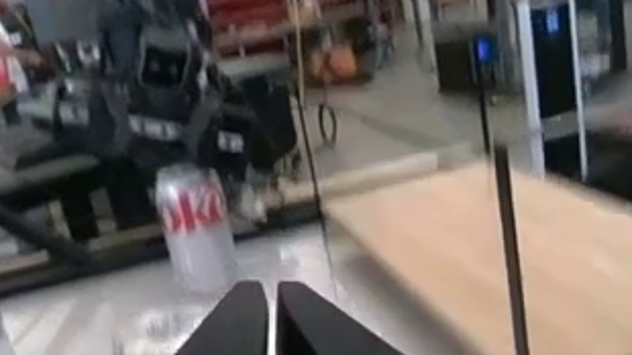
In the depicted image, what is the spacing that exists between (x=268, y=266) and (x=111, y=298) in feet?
0.545

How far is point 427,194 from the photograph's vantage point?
2.205ft

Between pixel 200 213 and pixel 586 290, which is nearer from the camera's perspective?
pixel 586 290

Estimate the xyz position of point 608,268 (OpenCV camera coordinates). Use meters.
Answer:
(0.195, 0.062, 0.478)

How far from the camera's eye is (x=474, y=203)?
63.1 centimetres

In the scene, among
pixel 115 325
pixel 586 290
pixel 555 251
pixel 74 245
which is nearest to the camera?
pixel 586 290

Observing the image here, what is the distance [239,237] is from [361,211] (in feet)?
0.576

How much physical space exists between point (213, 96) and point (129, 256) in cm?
23.4

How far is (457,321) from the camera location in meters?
0.434

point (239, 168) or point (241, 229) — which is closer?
point (239, 168)

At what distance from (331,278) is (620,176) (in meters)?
2.141

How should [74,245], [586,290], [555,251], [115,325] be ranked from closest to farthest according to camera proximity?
1. [586,290]
2. [555,251]
3. [115,325]
4. [74,245]

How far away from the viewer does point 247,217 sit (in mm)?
772

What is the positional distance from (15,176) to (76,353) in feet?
1.991

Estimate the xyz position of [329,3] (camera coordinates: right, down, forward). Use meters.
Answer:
(0.069, -1.176, 4.545)

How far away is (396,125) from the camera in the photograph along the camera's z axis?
4.166 metres

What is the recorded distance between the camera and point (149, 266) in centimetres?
72.8

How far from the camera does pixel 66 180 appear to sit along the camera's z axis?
1.081 m

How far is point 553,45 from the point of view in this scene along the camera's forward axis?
245.9 centimetres

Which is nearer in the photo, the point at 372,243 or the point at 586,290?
the point at 586,290

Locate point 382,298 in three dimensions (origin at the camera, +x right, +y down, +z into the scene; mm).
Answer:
(54, 105, 578)

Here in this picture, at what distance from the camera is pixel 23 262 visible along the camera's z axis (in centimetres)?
75.5

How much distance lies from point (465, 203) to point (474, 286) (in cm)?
16.9
